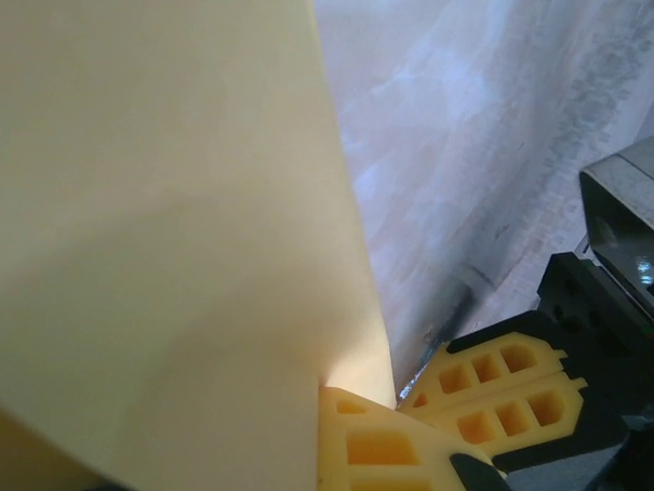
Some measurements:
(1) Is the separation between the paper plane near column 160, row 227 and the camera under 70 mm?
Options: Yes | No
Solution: Yes
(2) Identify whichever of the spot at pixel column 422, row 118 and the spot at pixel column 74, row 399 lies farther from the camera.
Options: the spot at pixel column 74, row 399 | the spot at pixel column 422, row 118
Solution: the spot at pixel column 422, row 118
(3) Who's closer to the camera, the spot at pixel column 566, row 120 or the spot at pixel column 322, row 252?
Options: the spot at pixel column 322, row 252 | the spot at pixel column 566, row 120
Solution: the spot at pixel column 322, row 252
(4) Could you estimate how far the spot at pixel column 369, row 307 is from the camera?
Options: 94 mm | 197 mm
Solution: 94 mm
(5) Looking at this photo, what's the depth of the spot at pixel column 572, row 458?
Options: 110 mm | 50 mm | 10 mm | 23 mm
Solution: 110 mm
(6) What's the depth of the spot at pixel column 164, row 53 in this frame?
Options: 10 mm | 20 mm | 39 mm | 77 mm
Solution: 39 mm
